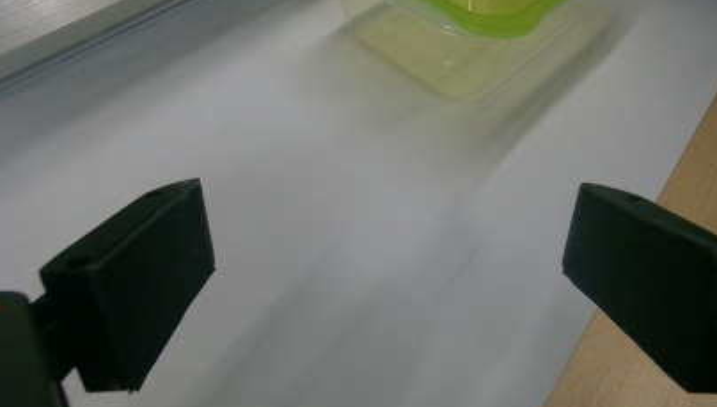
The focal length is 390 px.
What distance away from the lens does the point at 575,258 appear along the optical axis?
3.58 inches

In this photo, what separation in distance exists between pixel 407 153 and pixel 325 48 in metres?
0.078

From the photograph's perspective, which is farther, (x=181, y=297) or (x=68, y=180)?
(x=68, y=180)

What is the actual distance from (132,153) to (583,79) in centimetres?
21.8

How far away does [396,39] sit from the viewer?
0.207m

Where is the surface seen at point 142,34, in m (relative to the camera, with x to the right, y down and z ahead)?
(-0.114, -0.089, 0.204)

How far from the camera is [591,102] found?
0.616 feet

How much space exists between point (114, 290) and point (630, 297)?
95 mm

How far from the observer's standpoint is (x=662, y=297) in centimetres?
6.8

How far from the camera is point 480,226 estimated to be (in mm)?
150

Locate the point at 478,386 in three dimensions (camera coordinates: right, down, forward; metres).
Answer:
(0.038, 0.058, 0.120)

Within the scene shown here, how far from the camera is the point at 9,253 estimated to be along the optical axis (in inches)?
5.52

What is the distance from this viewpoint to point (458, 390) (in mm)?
120

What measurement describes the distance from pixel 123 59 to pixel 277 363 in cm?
16.9

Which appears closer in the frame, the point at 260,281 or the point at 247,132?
the point at 260,281

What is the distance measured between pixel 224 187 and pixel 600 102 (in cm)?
18.2

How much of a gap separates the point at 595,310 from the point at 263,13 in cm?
21.5

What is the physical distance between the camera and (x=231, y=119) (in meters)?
0.176

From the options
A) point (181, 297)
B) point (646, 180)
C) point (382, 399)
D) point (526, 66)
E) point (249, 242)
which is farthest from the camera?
point (526, 66)

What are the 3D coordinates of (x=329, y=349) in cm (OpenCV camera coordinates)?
(-1.0, 4.8, 12.5)

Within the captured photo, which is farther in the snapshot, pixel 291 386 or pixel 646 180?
pixel 646 180

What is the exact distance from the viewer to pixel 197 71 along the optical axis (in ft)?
0.627

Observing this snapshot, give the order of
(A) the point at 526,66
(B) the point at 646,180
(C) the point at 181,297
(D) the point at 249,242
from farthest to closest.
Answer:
(A) the point at 526,66, (B) the point at 646,180, (D) the point at 249,242, (C) the point at 181,297
